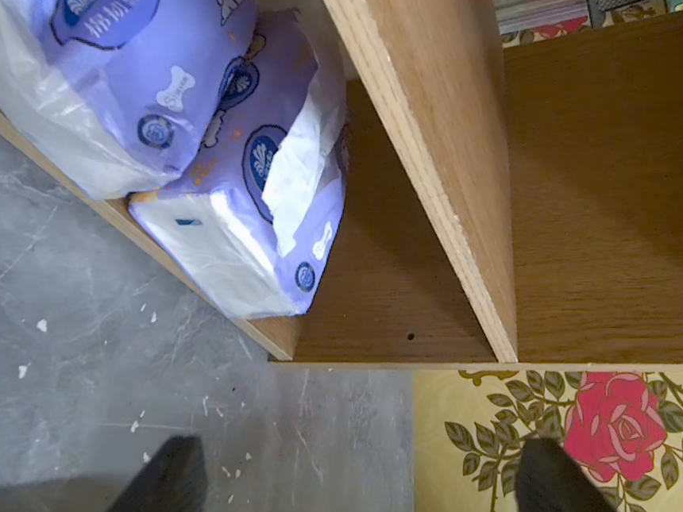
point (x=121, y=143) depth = 19.7 centimeters
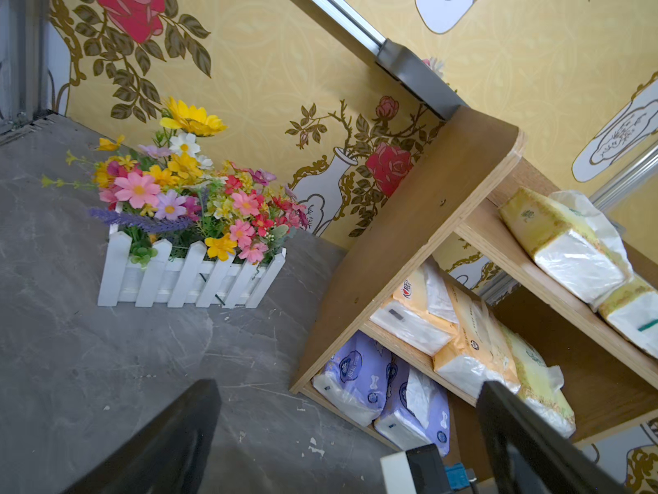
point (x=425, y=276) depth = 35.2 centimeters
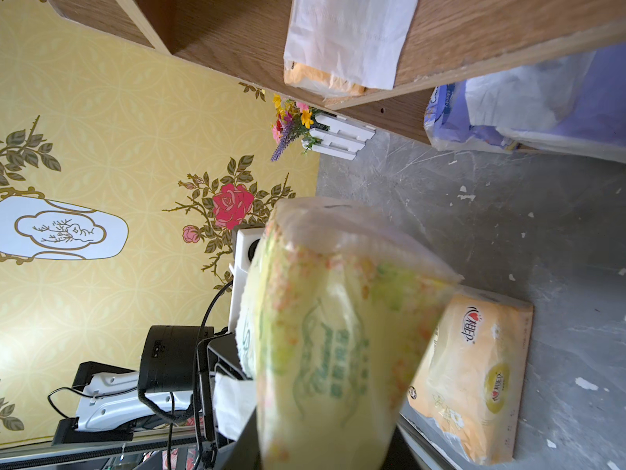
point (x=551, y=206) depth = 22.2 centimeters
